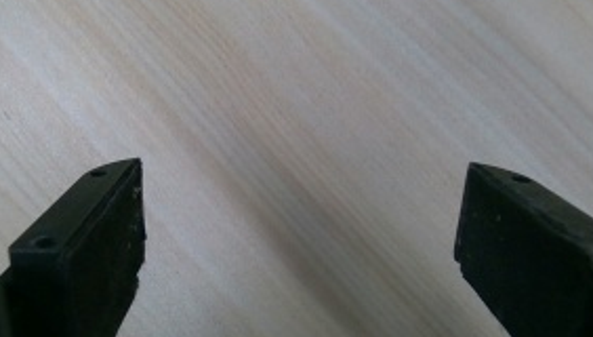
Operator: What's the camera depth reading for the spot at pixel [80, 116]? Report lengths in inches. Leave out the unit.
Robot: 5.7
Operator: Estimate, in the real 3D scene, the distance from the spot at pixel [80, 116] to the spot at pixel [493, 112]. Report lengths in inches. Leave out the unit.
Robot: 5.2
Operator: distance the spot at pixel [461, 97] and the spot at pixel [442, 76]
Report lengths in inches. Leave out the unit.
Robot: 0.3
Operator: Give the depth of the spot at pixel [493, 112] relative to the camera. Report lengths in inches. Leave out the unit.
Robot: 5.8
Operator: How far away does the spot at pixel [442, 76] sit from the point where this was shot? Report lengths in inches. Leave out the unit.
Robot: 5.8
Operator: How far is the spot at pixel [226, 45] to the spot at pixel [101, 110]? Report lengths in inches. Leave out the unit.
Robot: 1.8
